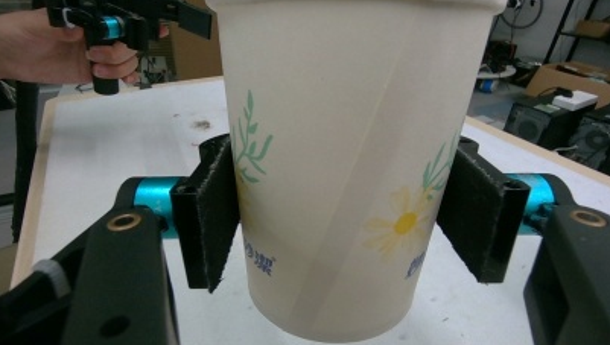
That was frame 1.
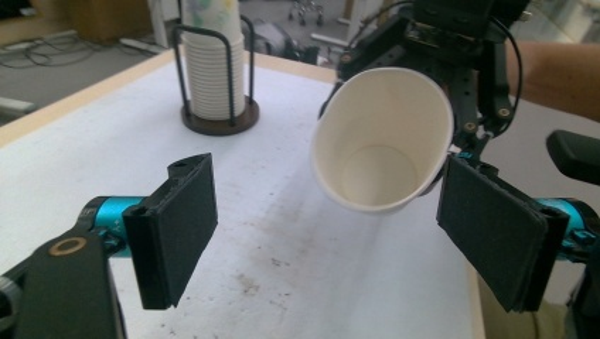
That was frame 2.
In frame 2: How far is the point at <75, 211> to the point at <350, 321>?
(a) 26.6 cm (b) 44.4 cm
a
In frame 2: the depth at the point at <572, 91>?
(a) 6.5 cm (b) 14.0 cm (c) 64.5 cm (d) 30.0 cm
d
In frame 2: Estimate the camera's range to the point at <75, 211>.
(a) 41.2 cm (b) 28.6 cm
b
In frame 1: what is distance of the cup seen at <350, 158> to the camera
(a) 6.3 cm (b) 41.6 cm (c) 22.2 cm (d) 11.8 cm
a
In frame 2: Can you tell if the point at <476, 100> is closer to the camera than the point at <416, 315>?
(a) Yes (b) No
a
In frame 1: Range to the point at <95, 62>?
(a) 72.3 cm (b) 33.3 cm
b
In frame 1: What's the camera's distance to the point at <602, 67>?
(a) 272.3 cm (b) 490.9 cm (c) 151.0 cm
a
